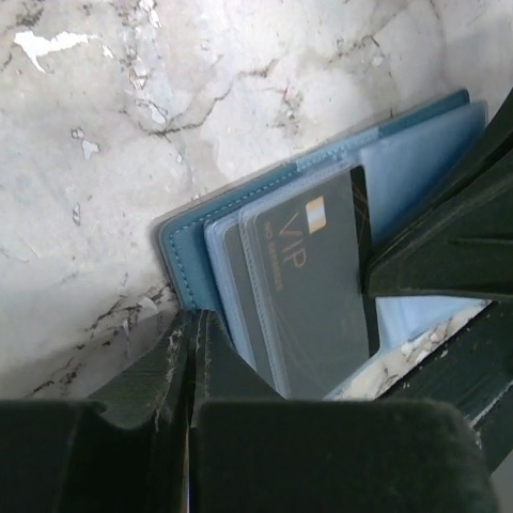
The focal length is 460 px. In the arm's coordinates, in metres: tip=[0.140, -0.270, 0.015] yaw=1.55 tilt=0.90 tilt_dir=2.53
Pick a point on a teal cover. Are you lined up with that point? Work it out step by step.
Teal cover: pixel (183, 258)
Spot straight below the gripper: (189, 316)
Gap right in the picture: about -0.005 m
Gap up in the picture: about 0.021 m
Picture right, in the arm's axes = (cos(yaw), sin(yaw)) = (cos(1.55), sin(1.55)) = (0.021, 1.000)
Picture up, in the arm's axes = (-sin(yaw), cos(yaw)) = (-1.000, 0.021)
Move = gap right * picture right + gap up * picture up = -0.005 * (0.021, 1.000) + 0.021 * (-1.000, 0.021) = (-0.021, -0.005) m
Target = tip + move = (0.140, -0.270) + (-0.021, -0.005) = (0.119, -0.275) m
Length of the move = sqrt((-0.021)^2 + (-0.005)^2) = 0.022 m
Lined up (within 0.02 m)? 0.022 >= 0.02, so no
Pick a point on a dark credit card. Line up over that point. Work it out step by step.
Dark credit card: pixel (308, 290)
Spot straight below the gripper: (189, 316)
Gap right in the picture: about 0.043 m
Gap up in the picture: about 0.006 m
Picture right, in the arm's axes = (cos(yaw), sin(yaw)) = (cos(1.55), sin(1.55)) = (0.021, 1.000)
Picture up, in the arm's axes = (-sin(yaw), cos(yaw)) = (-1.000, 0.021)
Move = gap right * picture right + gap up * picture up = 0.043 * (0.021, 1.000) + 0.006 * (-1.000, 0.021) = (-0.005, 0.043) m
Target = tip + move = (0.140, -0.270) + (-0.005, 0.043) = (0.135, -0.227) m
Length of the move = sqrt((-0.005)^2 + 0.043^2) = 0.043 m
Already lined up (within 0.02 m)? 0.043 >= 0.02, so no
